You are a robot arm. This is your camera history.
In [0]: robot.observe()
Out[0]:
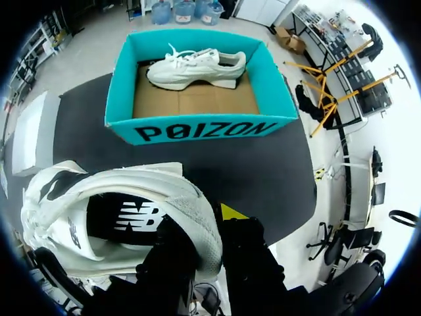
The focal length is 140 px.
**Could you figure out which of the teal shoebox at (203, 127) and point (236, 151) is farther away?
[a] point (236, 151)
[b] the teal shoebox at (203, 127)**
a

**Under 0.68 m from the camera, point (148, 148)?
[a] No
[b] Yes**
b

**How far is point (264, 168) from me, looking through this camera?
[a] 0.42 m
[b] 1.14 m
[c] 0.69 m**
a

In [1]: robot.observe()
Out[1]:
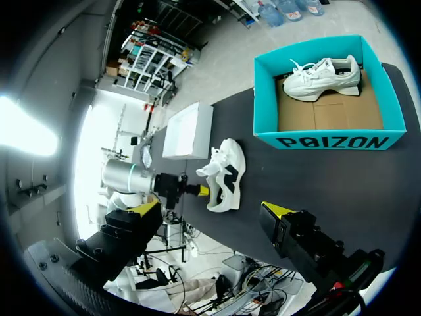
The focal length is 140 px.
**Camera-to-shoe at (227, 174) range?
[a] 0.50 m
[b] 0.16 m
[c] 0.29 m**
a

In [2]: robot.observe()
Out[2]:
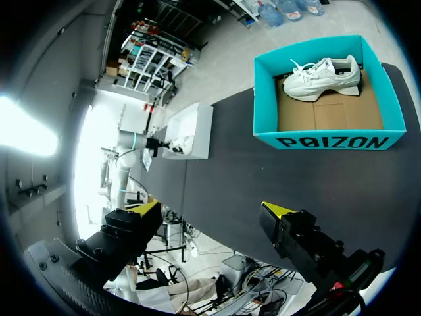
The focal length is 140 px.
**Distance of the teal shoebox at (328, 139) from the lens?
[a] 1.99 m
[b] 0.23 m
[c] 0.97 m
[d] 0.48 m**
b

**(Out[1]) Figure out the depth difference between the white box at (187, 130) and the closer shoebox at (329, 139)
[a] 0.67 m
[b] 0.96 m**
a

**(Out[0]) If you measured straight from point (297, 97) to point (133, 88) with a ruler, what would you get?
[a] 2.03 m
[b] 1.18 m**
a

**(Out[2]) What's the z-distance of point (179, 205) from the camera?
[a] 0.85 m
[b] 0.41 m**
a

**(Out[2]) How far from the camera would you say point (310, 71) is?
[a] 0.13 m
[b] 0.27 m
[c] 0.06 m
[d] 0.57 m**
b

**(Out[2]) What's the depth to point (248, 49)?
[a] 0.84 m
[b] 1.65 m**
b

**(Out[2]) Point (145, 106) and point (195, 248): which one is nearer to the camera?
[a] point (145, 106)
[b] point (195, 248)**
b

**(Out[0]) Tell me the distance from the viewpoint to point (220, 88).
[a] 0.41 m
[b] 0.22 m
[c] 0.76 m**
a

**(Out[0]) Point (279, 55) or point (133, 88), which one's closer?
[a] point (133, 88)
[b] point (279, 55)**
a

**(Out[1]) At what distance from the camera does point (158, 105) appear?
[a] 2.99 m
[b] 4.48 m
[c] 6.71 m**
b

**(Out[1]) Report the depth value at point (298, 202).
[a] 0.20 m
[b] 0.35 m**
b

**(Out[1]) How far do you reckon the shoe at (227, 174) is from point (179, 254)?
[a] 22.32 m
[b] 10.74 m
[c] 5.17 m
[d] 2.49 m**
d

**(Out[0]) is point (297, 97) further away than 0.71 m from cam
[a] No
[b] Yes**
b

